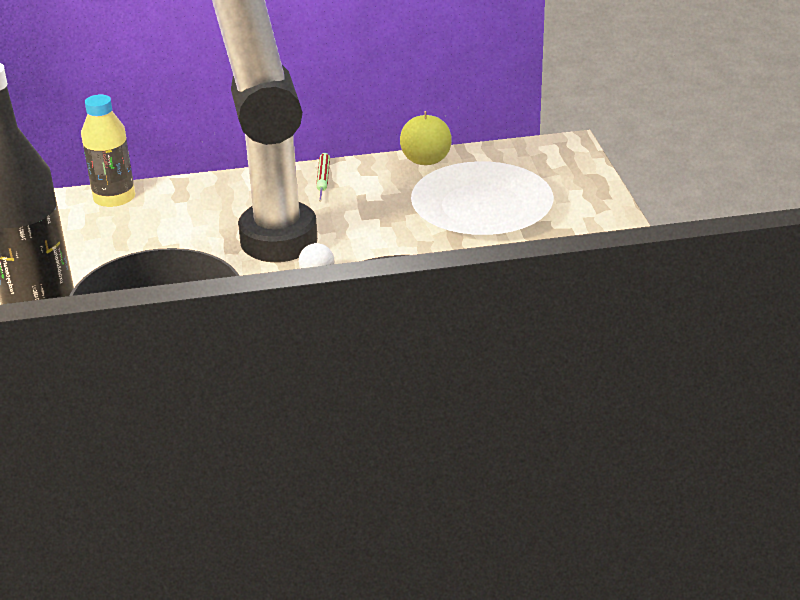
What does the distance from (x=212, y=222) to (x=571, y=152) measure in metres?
0.466

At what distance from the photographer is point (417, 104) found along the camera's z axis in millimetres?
2003

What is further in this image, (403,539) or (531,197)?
(531,197)

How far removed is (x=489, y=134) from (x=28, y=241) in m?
0.908

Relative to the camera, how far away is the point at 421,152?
65.33 inches

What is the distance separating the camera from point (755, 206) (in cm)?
309.6

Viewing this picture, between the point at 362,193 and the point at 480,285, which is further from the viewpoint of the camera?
the point at 362,193

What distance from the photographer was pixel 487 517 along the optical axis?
1.045m

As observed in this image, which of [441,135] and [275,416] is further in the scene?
[441,135]

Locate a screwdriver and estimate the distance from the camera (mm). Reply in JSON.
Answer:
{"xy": [323, 173], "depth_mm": 1658}

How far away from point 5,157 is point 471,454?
571 millimetres

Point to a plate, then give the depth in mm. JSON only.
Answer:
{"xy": [482, 198], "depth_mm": 1616}

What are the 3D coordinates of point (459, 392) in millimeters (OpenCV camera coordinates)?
(43, 67, 968)

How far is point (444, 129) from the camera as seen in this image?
65.57 inches

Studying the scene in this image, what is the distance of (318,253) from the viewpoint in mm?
1467

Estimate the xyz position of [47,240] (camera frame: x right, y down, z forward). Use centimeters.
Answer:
(-35.1, -5.9, 133.8)

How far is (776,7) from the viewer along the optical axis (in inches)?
157.97

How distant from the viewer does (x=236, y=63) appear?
4.592ft

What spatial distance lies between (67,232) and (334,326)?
762 mm
